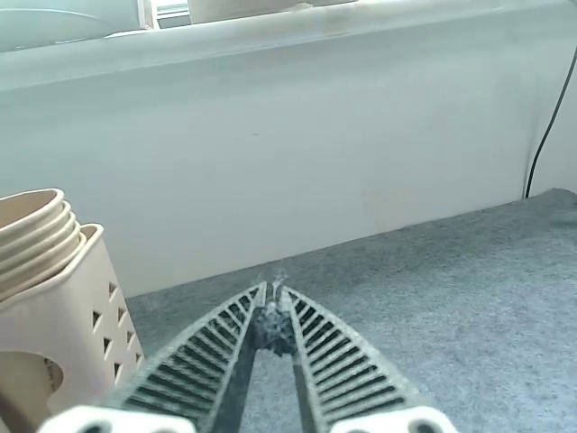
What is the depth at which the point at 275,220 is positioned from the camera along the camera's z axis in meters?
0.49

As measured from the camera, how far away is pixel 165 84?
40.3 centimetres

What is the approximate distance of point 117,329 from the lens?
0.724 ft

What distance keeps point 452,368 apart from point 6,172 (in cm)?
44.2

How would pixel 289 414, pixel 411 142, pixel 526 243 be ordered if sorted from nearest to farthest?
1. pixel 289 414
2. pixel 526 243
3. pixel 411 142

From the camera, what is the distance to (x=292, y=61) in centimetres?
42.3

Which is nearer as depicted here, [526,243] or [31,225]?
[31,225]

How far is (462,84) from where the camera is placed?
0.48 m

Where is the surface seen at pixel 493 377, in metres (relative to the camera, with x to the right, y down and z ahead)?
(0.136, 0.113, 0.286)

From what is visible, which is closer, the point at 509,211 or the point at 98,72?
the point at 98,72

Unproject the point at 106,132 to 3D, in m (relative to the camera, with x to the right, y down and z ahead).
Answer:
(-0.193, -0.085, 0.408)

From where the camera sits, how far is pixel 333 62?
43.3 cm

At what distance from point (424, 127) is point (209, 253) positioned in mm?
296

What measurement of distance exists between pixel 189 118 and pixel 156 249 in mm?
153

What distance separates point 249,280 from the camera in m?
0.47

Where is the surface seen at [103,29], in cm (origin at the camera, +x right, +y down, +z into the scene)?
(-17.3, -16.6, 36.0)

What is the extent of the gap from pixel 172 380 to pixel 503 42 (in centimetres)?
51.7

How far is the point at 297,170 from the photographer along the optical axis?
0.47 metres

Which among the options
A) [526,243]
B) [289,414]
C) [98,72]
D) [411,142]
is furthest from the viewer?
[411,142]

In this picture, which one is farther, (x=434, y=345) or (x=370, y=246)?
(x=370, y=246)

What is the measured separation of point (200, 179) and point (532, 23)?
419 mm

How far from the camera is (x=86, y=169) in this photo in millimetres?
417

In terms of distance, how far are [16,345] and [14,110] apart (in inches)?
11.81
